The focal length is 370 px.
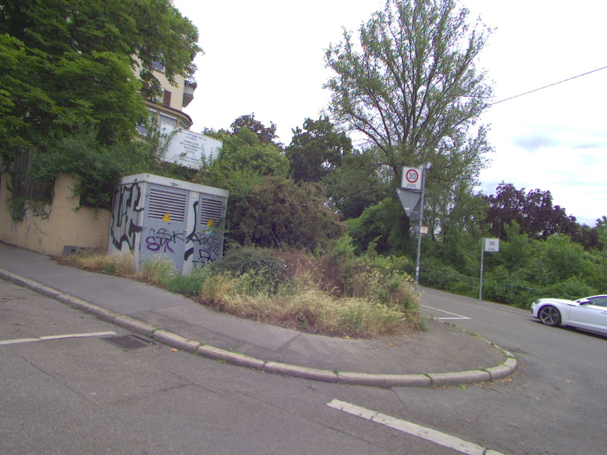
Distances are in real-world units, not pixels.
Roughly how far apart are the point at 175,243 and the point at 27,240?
4.52 metres

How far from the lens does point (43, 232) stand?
10291 millimetres

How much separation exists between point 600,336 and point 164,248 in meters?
14.0

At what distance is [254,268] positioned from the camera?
779cm

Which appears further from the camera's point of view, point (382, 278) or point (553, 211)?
point (553, 211)

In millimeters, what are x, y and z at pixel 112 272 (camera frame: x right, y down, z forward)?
(-4630, 1040, 8983)

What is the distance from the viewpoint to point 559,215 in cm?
3262

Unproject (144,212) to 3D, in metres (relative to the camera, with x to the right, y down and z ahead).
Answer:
(-3.99, -0.37, 9.38)

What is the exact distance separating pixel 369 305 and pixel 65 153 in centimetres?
882

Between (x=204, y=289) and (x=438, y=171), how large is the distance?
19.7 metres

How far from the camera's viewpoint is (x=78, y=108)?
38.4 feet

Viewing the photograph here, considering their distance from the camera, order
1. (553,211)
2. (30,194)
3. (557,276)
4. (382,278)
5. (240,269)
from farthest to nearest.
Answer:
(553,211)
(557,276)
(30,194)
(382,278)
(240,269)

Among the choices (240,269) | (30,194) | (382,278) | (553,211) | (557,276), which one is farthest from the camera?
(553,211)

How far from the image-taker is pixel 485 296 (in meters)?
18.6

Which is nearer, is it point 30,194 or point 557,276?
point 30,194

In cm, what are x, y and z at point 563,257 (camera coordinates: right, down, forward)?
(1204, 134, 1742)

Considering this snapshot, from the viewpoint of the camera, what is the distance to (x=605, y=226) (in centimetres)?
5501

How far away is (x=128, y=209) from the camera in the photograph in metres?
9.92

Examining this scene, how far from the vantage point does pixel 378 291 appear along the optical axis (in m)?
7.71

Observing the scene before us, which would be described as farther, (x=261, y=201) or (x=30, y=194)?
(x=30, y=194)

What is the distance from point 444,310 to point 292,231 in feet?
20.4

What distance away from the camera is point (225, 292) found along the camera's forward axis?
693 cm

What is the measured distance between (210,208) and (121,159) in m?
3.13
